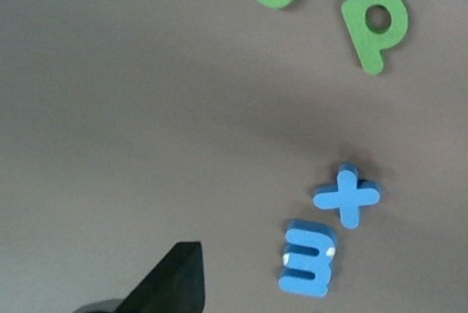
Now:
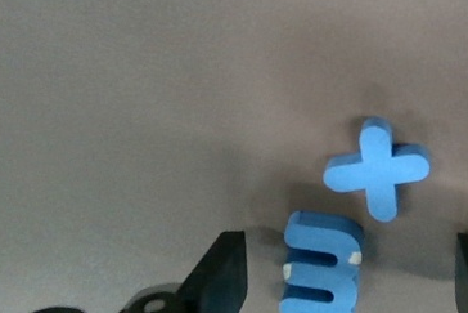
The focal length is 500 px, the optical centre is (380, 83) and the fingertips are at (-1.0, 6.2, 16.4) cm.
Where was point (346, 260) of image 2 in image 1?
[324, 253]
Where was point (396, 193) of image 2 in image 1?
[359, 211]
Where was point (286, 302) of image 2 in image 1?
[283, 279]
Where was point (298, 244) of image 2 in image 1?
[294, 241]
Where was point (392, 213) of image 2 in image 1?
[356, 223]
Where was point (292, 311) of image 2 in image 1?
[287, 285]
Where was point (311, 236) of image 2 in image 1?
[303, 236]
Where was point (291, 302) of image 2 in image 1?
[287, 279]
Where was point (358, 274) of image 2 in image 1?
[332, 262]
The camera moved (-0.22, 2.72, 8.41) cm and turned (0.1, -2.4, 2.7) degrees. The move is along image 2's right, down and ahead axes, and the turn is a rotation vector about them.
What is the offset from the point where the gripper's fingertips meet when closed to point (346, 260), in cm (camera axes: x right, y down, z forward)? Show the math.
In image 1: (324, 253)
Lens distortion: small
Without the rotation = (324, 253) rotated by (-0.1, 2.4, -2.7) degrees = (353, 255)
Parallax in x = 353 - 346 = 7 px, too small to triangulate
Estimated depth ~ 15.0 cm
Right of the camera = (x - centre x) * depth / focal length = (346 - 380) * 15.0 / 500 = -1.0 cm
Down from the camera = (y - centre y) * depth / focal length = (260 - 83) * 15.0 / 500 = 5.3 cm
Offset = (right, down, depth) - fingertips = (-1.0, 5.3, 15.0) - (-1.0, 6.2, 16.4) = (0.0, -0.9, -1.4) cm
Between the fingers? maybe
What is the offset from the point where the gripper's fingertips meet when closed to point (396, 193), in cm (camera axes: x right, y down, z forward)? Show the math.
In image 1: (359, 211)
Lens distortion: small
Without the rotation = (359, 211) rotated by (-0.1, 2.4, -2.7) degrees = (386, 212)
Parallax in y = 212 - 193 = 19 px
Pixels from centre = 212 - 83 = 129 px
Depth = (focal length * move down - pixels from centre * move ahead) / parallax = (500 * 2.72 - 129 * 8.41) / 19 = (1360 - 1084.89) / 19 = 275.11 / 19 = 14.5 cm
Right of the camera = (x - centre x) * depth / focal length = (396 - 380) * 14.5 / 500 = 0.5 cm
Down from the camera = (y - centre y) * depth / focal length = (193 - 83) * 14.5 / 500 = 3.2 cm
Offset = (right, down, depth) - fingertips = (0.5, 3.2, 14.5) - (-1.0, 6.2, 16.4) = (1.5, -3.0, -1.9) cm
Between the fingers? no
